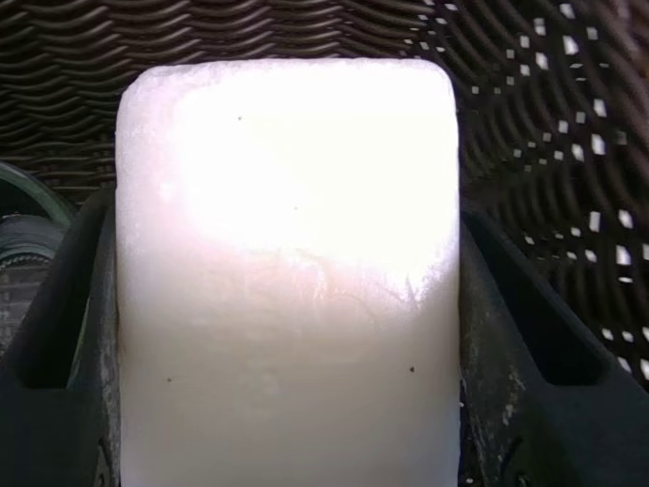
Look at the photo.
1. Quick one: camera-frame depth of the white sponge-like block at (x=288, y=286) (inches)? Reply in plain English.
5.3 inches, roughly.
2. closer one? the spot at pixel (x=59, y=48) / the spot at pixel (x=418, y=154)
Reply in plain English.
The spot at pixel (x=418, y=154) is nearer.
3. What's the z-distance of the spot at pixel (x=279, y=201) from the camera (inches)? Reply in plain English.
The camera is 5.3 inches from the spot at pixel (x=279, y=201).
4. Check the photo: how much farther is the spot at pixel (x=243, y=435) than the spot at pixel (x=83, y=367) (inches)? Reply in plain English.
Approximately 1.1 inches.
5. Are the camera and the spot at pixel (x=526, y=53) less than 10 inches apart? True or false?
True
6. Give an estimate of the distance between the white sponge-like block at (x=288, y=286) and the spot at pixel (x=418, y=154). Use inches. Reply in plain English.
I'd say 1.6 inches.
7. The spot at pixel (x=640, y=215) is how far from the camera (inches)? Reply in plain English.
It's about 4.9 inches away.
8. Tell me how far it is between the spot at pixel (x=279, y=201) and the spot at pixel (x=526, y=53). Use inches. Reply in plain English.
It's about 2.7 inches.
